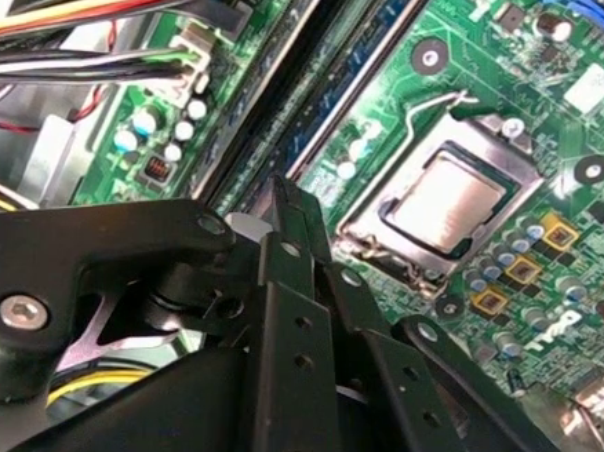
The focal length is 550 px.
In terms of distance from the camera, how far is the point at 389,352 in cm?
10.1

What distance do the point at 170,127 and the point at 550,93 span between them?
12.8 centimetres

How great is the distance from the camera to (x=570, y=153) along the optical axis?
202 mm

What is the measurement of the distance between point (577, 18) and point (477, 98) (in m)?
0.036

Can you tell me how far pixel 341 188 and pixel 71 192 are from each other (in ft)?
0.347

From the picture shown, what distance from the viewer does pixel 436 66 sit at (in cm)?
18.4

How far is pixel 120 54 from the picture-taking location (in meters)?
0.138

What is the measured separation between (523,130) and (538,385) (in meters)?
0.129

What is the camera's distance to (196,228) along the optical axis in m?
0.114

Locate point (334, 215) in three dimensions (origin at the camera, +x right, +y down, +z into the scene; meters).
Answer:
(0.012, -0.004, 0.212)

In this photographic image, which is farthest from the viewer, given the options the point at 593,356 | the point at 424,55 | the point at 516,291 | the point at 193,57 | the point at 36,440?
the point at 593,356

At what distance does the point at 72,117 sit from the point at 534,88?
6.36 inches

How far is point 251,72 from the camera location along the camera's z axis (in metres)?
0.176

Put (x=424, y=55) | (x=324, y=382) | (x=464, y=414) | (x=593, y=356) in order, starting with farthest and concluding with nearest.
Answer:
1. (x=593, y=356)
2. (x=424, y=55)
3. (x=464, y=414)
4. (x=324, y=382)

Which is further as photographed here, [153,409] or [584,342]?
[584,342]

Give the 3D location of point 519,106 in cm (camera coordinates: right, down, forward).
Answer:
(7.2, -4.0, 19.3)

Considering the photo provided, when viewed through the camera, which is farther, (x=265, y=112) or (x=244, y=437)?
(x=265, y=112)

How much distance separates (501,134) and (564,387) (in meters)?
0.139

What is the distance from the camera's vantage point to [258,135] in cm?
19.0

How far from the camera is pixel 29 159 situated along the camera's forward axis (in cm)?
20.9

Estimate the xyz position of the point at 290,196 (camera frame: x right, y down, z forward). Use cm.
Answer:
(-0.4, -0.9, 16.2)

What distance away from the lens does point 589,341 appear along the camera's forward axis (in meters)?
0.248

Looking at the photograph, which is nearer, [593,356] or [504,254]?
[504,254]
